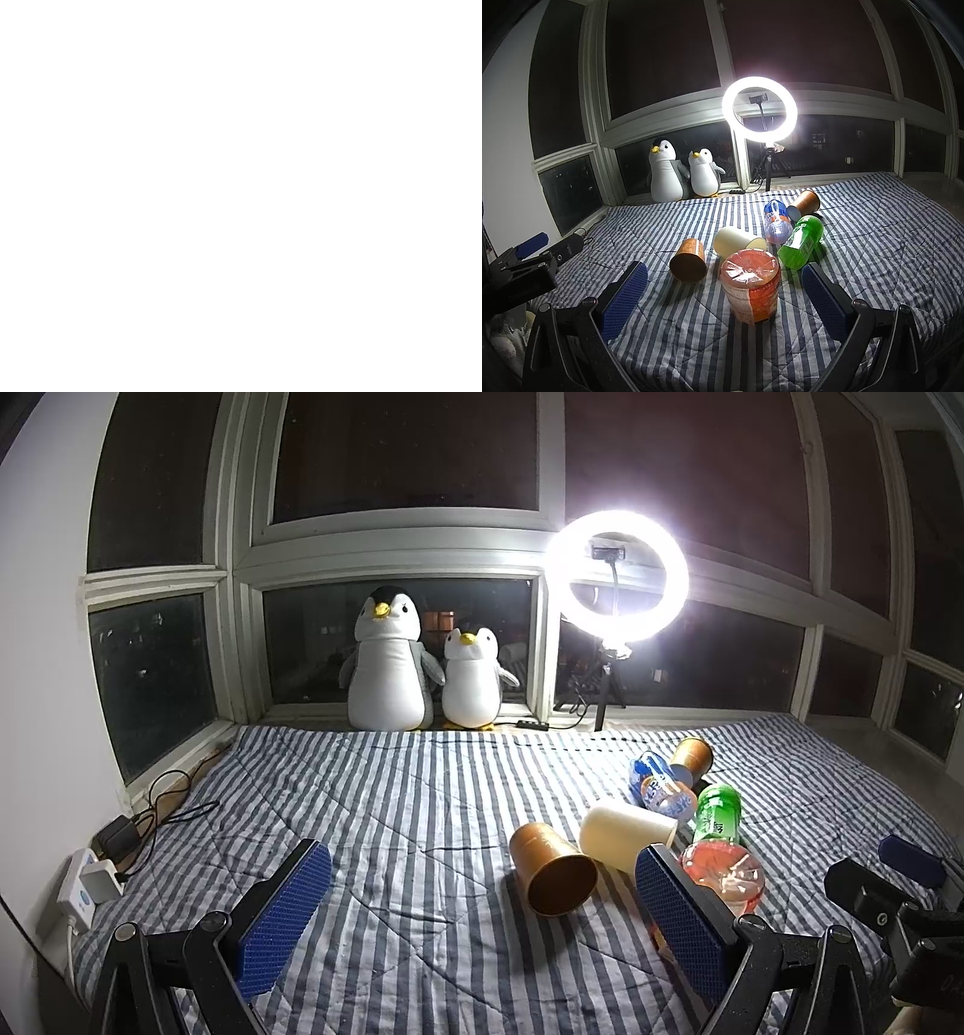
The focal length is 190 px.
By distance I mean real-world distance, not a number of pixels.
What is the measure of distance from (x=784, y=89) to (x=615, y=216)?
2.772 ft

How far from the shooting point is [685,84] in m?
0.668

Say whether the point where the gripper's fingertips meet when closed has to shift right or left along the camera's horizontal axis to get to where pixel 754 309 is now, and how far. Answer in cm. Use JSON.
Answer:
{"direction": "right", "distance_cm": 4.1}

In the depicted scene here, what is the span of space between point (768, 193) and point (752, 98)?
1.232 feet

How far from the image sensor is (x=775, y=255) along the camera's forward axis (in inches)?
15.28

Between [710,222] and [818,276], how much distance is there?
49.6cm

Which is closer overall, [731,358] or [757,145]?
[731,358]

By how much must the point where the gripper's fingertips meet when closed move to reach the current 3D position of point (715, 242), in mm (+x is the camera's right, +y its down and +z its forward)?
(-19, 37, 265)

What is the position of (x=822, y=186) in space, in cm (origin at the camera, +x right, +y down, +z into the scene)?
(38.6, -8.5, 65.1)

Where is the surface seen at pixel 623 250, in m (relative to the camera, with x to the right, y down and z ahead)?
(-0.302, 0.128, 0.492)

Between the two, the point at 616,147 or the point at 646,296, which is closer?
the point at 646,296

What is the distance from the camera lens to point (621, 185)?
37.14 inches

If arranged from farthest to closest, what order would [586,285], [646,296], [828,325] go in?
1. [586,285]
2. [646,296]
3. [828,325]

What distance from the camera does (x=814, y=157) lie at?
2.542 ft

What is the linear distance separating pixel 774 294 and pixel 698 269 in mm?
177

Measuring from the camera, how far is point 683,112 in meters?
0.702

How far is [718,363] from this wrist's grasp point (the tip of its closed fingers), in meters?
0.192

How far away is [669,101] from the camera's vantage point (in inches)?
27.08

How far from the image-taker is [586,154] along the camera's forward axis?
2.434 ft

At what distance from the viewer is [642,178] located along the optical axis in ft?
3.073

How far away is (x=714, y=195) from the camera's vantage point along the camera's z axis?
0.801 m

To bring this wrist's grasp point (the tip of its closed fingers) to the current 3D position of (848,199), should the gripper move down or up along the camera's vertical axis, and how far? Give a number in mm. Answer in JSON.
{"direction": "up", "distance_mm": 68}

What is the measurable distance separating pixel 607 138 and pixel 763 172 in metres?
0.806

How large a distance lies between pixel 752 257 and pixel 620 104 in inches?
37.22

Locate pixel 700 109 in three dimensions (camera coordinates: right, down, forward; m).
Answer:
(-0.099, -0.412, 0.691)

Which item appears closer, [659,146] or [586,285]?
[586,285]

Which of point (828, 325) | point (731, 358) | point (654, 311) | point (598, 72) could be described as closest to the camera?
point (828, 325)
